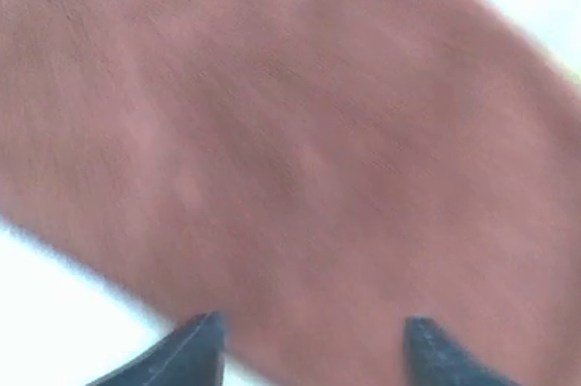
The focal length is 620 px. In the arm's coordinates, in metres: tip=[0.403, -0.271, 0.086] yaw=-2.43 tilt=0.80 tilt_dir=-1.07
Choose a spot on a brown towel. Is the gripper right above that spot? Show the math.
Brown towel: pixel (208, 76)
Going straight down, the gripper lands at: (278, 281)
Error right in the picture ≈ -0.022 m
Error up in the picture ≈ 0.071 m
Picture right, in the arm's axes = (cos(yaw), sin(yaw)) = (cos(-2.43), sin(-2.43)) = (-0.757, -0.653)
Picture up, in the arm's axes = (-sin(yaw), cos(yaw)) = (0.653, -0.757)
Move = error right × picture right + error up × picture up = -0.022 × (-0.757, -0.653) + 0.071 × (0.653, -0.757) = (0.063, -0.039) m
Target = tip + move = (0.403, -0.271) + (0.063, -0.039) = (0.466, -0.310) m
Length of the move = √(0.063² + (-0.039)²) = 0.074 m
Lined up (within 0.02 m)? 0.074 ≥ 0.02, so no
